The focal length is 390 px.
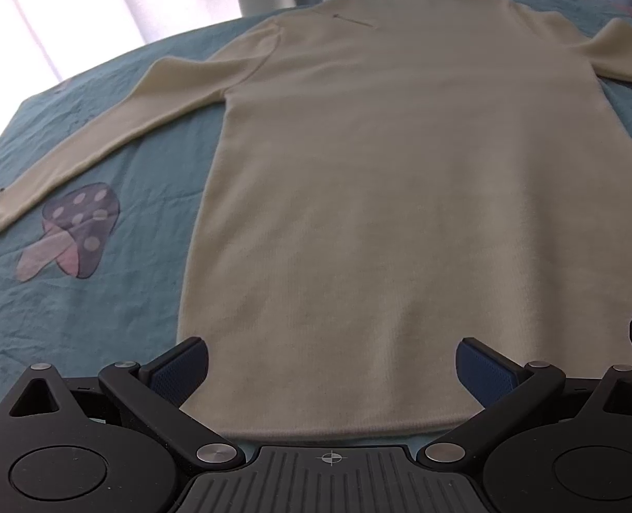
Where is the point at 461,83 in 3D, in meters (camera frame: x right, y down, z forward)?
(0.137, -0.164, 0.323)

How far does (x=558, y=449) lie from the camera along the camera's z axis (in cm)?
5.4

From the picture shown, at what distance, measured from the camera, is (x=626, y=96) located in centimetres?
29.0

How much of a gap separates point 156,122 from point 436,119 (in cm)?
28.7

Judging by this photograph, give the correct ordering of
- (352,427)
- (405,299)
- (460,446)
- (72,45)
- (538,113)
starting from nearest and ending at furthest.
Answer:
(460,446) < (352,427) < (405,299) < (538,113) < (72,45)

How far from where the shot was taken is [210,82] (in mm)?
398

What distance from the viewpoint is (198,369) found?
12.5 centimetres

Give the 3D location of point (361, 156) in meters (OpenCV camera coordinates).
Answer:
(0.035, -0.077, 0.293)

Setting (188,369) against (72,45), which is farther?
(72,45)

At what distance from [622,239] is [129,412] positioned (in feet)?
0.957

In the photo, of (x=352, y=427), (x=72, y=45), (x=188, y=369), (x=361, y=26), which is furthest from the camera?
(x=72, y=45)

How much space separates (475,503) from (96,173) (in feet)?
1.434

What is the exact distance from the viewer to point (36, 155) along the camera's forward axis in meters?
0.440

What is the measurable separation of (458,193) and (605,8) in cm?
49.4

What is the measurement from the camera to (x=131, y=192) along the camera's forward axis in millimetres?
336

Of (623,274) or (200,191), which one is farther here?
(200,191)

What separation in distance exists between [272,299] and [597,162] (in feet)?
0.894

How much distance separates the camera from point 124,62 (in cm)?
52.1

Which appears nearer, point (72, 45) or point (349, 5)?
point (349, 5)

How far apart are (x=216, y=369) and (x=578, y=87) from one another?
0.405 m

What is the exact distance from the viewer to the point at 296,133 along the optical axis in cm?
32.0

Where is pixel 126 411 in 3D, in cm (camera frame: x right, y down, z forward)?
(-4.3, 3.5, 7.5)

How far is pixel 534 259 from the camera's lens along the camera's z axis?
0.212m
